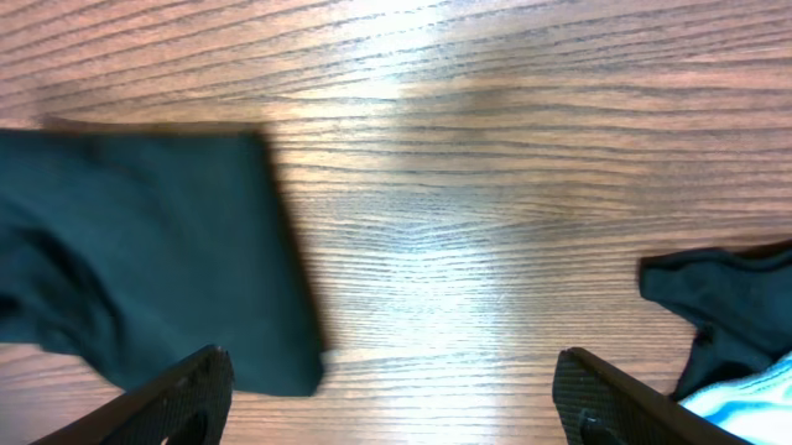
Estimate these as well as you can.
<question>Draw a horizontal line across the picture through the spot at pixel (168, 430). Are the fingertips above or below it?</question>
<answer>above</answer>
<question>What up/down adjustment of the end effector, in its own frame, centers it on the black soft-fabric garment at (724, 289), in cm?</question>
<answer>down by 4.1 cm</answer>
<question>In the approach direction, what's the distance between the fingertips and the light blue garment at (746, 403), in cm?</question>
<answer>8.8 cm</answer>
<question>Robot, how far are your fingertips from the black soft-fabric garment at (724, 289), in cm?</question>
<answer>19.2 cm</answer>
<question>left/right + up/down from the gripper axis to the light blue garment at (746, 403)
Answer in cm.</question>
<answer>right by 19.5 cm; down by 11.2 cm</answer>
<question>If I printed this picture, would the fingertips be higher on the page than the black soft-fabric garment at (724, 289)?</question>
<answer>no</answer>
